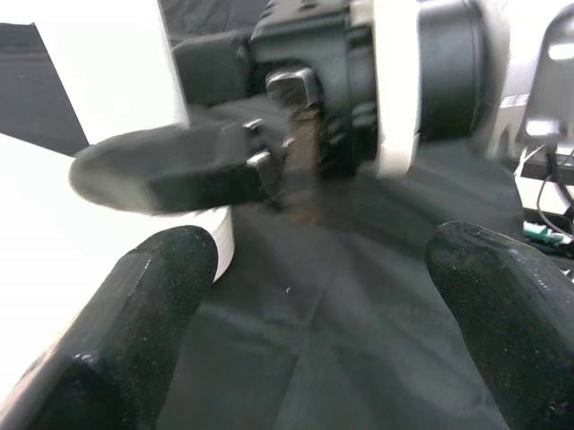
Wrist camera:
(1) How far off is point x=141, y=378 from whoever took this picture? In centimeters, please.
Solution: 6.1 centimeters.
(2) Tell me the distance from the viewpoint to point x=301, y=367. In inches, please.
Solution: 7.5 inches.
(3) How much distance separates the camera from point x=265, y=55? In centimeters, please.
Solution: 11.3 centimeters.
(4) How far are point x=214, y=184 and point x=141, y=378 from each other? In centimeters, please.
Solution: 5.0 centimeters.
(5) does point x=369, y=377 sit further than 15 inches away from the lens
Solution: No.
